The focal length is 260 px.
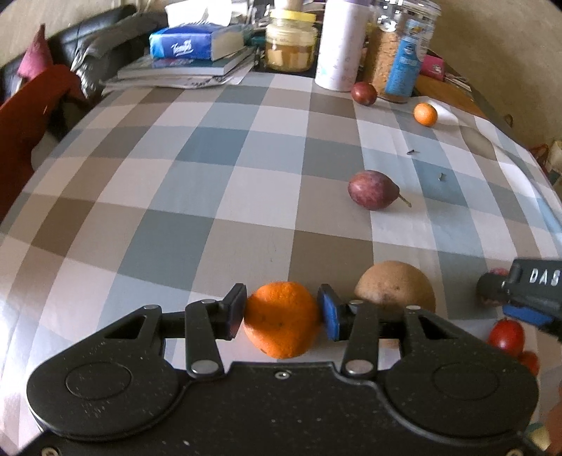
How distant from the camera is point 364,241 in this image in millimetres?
198

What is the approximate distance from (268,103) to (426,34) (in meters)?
0.262

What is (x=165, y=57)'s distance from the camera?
38.4 centimetres

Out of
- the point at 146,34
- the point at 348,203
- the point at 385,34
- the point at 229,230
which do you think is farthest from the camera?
the point at 146,34

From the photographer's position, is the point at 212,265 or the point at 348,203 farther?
the point at 348,203

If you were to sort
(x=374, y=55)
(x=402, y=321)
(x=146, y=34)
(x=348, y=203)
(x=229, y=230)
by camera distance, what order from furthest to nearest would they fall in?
(x=146, y=34), (x=374, y=55), (x=348, y=203), (x=229, y=230), (x=402, y=321)

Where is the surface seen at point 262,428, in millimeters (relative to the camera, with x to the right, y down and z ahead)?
(-4, 40, 42)

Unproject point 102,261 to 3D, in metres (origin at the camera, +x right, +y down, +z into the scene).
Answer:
(-0.141, 0.026, 0.169)

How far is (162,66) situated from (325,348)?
0.488m

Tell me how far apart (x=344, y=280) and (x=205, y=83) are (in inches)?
13.56

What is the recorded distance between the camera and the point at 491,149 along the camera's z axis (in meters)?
0.313

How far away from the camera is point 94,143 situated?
0.256m

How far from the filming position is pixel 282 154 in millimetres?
252

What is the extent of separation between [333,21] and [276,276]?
34.4cm

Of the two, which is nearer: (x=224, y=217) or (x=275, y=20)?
(x=224, y=217)

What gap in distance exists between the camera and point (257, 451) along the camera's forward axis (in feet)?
0.117

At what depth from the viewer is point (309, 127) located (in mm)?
287

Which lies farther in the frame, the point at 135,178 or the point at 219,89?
the point at 219,89

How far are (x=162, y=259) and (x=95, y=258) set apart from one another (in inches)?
2.46

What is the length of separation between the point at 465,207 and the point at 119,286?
1.086 ft

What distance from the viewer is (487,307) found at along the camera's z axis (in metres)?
0.168

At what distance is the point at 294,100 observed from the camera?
324 millimetres

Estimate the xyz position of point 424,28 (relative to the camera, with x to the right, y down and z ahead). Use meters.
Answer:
(0.199, -0.283, 0.247)
